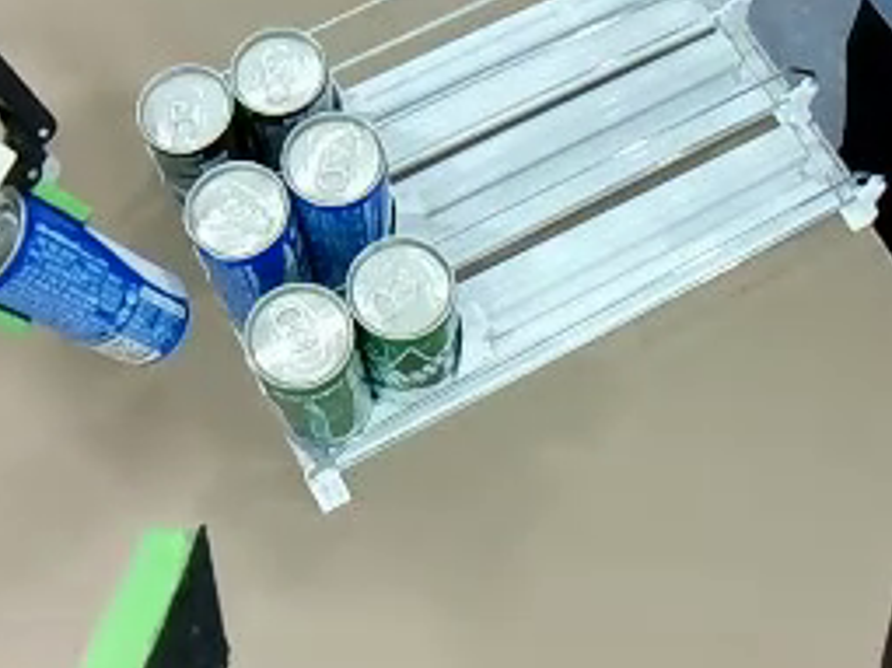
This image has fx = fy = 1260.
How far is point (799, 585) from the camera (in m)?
0.679
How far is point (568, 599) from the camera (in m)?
0.672
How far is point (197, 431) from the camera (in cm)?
70.0
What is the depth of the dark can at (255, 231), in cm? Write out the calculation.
Actual size ≈ 4.8 cm
Endpoints: (200, 259), (288, 216)
Size in the image = √((288 - 200)² + (259 - 216)²) = 98 px
Distance from the camera = focal length × actual size / size in the image = 1260 × 4.8 / 98 = 61.7 cm
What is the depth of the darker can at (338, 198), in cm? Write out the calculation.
Actual size ≈ 4.6 cm
Endpoints: (295, 210), (387, 186)
Size in the image = √((387 - 295)² + (210 - 186)²) = 95 px
Distance from the camera = focal length × actual size / size in the image = 1260 × 4.6 / 95 = 61.0 cm
